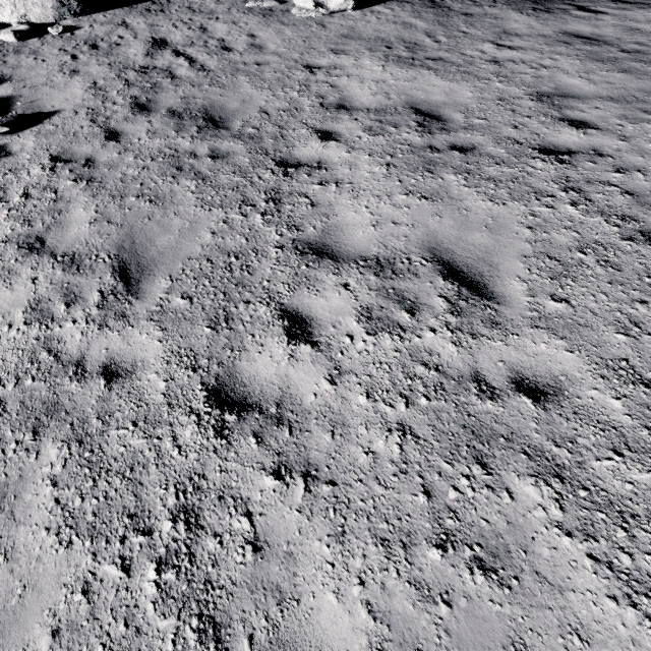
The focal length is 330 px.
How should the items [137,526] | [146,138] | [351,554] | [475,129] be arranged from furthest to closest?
[146,138], [475,129], [137,526], [351,554]

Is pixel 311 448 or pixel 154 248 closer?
pixel 311 448

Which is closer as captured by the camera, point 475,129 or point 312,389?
point 312,389

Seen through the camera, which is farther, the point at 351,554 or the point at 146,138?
the point at 146,138

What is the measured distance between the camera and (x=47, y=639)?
228 cm

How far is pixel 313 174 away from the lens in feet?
17.2

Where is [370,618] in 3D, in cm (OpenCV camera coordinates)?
(29, 191, 212)

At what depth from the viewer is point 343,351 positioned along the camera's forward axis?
3.33 metres

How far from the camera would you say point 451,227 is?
4.15 meters

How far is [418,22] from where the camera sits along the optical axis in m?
9.33

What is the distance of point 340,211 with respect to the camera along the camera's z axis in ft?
15.2

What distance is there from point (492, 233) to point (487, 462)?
2.76m

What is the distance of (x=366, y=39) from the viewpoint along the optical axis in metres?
8.73

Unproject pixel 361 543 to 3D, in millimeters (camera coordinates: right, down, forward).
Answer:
(262, 1585, 2365)

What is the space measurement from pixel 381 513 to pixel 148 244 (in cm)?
436

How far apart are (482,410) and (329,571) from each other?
175 cm

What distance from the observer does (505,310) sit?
335 cm

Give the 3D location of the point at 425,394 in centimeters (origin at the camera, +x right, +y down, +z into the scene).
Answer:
(91, 62, 296)

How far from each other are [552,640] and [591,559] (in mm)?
555

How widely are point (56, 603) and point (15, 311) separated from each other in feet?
11.1

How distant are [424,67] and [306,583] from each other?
9409 millimetres

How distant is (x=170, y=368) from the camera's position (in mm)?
3430

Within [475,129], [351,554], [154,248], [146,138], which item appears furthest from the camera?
[146,138]
